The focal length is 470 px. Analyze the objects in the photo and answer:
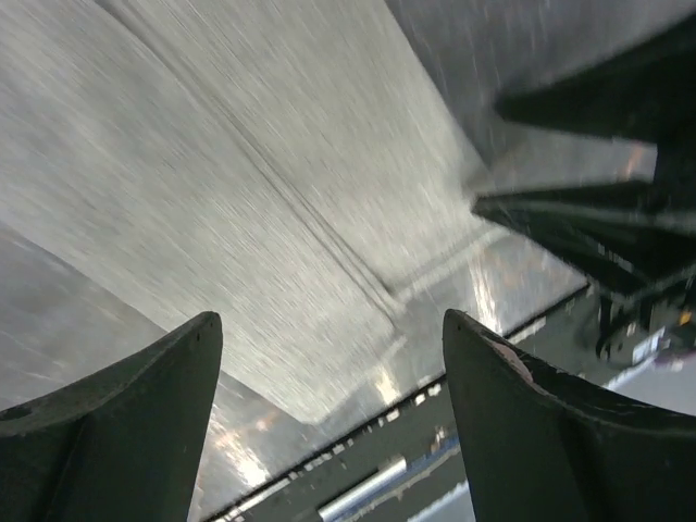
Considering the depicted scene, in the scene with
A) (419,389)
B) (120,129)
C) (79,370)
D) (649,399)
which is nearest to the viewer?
(120,129)

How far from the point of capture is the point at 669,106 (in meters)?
0.205

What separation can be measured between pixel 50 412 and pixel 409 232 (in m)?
0.202

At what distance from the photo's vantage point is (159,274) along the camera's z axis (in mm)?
206

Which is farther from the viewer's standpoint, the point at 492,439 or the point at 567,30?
the point at 567,30

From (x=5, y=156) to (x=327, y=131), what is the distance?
0.125 m

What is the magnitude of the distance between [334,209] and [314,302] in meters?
0.051

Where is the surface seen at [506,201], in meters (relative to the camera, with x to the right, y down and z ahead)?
(0.070, -0.026, 0.211)

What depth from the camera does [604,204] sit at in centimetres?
17.9

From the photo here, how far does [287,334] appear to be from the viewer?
0.814 feet

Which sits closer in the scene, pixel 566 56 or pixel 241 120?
pixel 241 120

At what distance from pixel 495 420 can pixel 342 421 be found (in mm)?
206

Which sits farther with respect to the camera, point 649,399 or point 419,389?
point 649,399

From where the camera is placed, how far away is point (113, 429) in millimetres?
76

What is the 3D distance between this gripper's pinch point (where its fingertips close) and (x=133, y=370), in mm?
67

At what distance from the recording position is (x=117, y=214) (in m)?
0.188

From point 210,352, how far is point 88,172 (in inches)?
3.77

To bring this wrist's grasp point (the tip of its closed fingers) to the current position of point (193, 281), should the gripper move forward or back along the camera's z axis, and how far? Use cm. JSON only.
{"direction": "forward", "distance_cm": 6.4}

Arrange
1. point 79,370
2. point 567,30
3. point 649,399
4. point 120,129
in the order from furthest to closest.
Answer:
point 649,399, point 567,30, point 79,370, point 120,129

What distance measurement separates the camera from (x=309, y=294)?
24.3 centimetres

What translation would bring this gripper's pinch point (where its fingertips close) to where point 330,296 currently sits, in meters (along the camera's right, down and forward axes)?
(-0.004, 0.000, 0.100)

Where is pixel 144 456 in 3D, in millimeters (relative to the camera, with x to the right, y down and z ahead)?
(-39, 37, 88)

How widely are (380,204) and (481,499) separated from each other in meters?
0.154

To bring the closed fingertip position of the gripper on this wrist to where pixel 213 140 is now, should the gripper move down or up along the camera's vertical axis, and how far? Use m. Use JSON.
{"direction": "up", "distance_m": 0.069}

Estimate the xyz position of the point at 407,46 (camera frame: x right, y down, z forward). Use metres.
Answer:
(0.026, -0.096, 0.211)

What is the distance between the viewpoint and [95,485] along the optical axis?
7.0cm

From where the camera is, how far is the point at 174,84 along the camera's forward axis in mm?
178
